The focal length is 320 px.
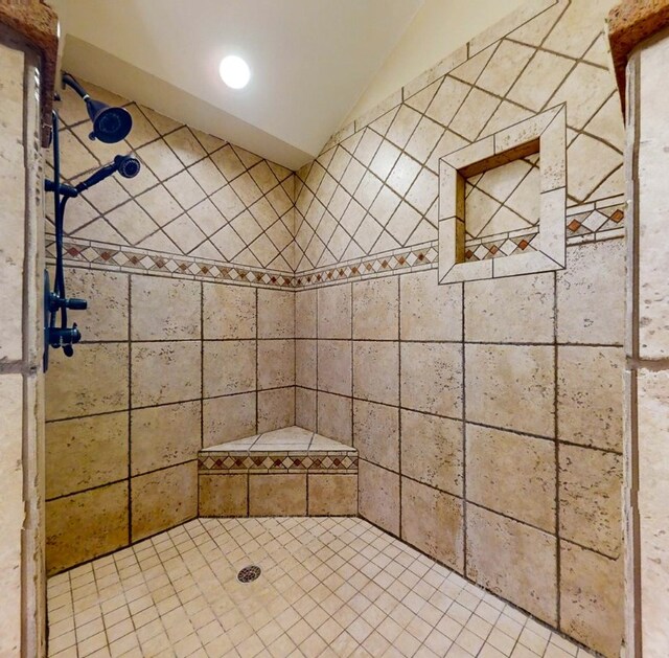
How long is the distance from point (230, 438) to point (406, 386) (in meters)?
1.08

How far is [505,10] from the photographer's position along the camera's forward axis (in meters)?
1.28

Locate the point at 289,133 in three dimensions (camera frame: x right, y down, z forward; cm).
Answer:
(-27, -116, 190)

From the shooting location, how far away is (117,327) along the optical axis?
4.99ft

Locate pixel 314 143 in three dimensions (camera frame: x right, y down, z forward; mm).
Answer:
(-128, -1160, 2016)

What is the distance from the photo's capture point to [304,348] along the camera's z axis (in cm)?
214

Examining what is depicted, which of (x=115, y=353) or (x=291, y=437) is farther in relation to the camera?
(x=291, y=437)

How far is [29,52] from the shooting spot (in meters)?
0.45

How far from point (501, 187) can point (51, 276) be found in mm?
1966

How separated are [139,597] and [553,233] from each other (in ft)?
6.76

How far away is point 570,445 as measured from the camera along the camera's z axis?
3.62 ft

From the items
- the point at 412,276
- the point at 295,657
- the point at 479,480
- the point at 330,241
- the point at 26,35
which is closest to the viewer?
the point at 26,35

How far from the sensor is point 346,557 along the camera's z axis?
4.82 ft

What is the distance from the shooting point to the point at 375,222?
1.73m

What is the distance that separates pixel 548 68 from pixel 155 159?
1.78 m

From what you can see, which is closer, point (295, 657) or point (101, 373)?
point (295, 657)

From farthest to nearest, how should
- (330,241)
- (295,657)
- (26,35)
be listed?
(330,241), (295,657), (26,35)

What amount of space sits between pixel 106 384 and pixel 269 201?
55.7 inches

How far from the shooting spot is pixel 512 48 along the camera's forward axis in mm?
1251

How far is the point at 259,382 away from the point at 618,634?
1.81 metres

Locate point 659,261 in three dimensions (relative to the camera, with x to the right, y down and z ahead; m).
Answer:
(0.39, -0.08, 0.38)

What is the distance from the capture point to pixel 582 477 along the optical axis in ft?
3.55

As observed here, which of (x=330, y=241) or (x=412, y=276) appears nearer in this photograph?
(x=412, y=276)
